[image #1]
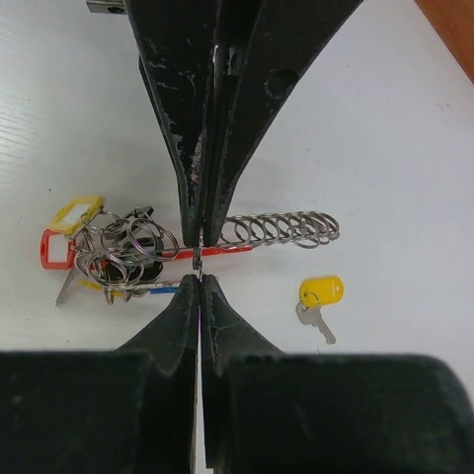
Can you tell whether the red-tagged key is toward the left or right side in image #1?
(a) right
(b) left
b
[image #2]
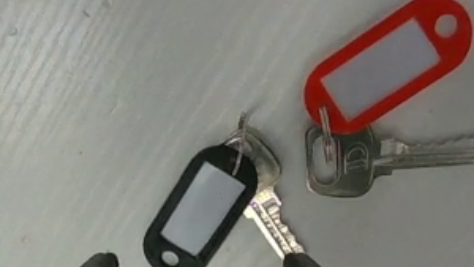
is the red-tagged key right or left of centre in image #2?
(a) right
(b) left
a
